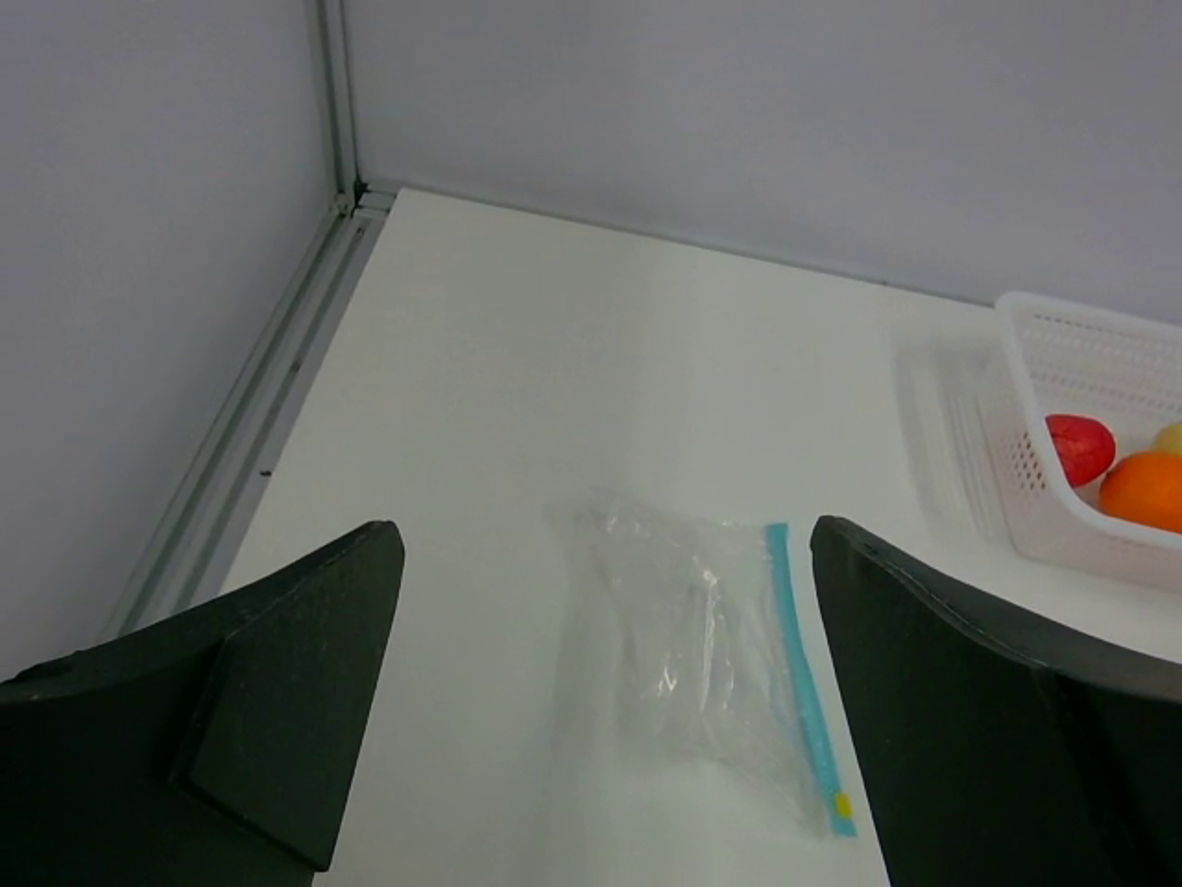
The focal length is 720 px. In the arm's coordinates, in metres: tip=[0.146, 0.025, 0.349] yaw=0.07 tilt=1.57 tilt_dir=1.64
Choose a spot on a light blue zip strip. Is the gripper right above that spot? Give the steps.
Light blue zip strip: at (822, 758)
Going straight down, the gripper lands at: (500, 857)
Gap right in the image ≈ 0.204 m
Gap up in the image ≈ 0.066 m
Image right, in the arm's axes = (cos(yaw), sin(yaw)) = (cos(0.07), sin(0.07)) = (0.998, 0.070)
Image up, in the arm's axes = (-sin(yaw), cos(yaw)) = (-0.070, 0.998)
Move = gap right × image right + gap up × image up = 0.204 × (0.998, 0.070) + 0.066 × (-0.070, 0.998) = (0.199, 0.080) m
Goal = tip + move = (0.146, 0.025) + (0.199, 0.080) = (0.345, 0.105) m
Length of the move = √(0.199² + 0.080²) = 0.214 m
Lined up (within 0.02 m)? 0.214 ≥ 0.02, so no
